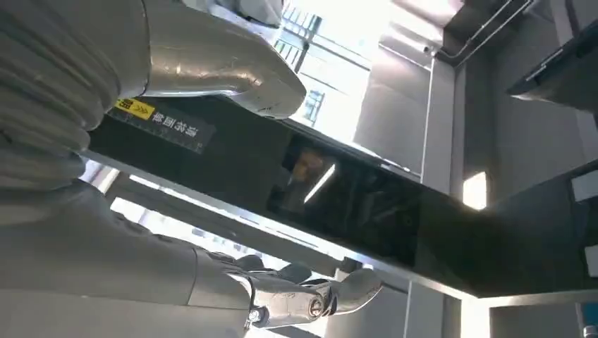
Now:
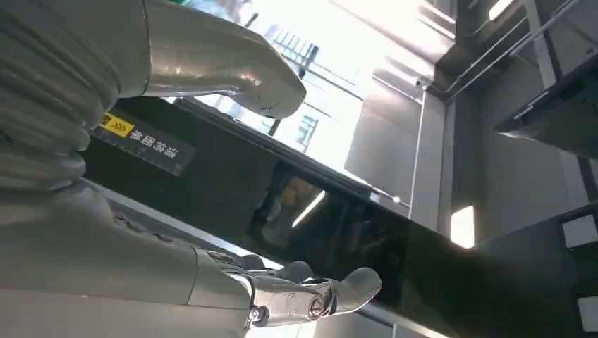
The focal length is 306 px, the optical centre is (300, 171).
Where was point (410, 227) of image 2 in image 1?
[422, 194]
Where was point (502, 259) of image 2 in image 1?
[512, 217]
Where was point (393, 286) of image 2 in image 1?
[407, 248]
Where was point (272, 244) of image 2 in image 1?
[292, 212]
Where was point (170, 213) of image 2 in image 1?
[196, 188]
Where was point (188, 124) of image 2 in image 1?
[205, 103]
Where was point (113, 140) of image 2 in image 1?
[137, 123]
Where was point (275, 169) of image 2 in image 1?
[290, 143]
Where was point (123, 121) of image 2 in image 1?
[145, 104]
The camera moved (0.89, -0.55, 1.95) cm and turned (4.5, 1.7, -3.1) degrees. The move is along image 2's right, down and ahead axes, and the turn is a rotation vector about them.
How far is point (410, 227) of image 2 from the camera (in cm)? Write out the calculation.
Match in image 1: (422, 194)
Lens distortion: small
Corrected for the turn = (422, 194) rotated by (-4.5, -1.7, 3.1) degrees = (411, 224)
Disparity in y = 224 - 227 = -3 px, too small to triangulate
Depth by eye: about 46.8 cm
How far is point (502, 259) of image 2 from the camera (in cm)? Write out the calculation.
Match in image 1: (512, 217)
Lens distortion: small
Corrected for the turn = (512, 217) rotated by (-4.5, -1.7, 3.1) degrees = (499, 252)
Disparity in y = 252 - 259 = -7 px, too small to triangulate
Depth by eye: about 43.1 cm
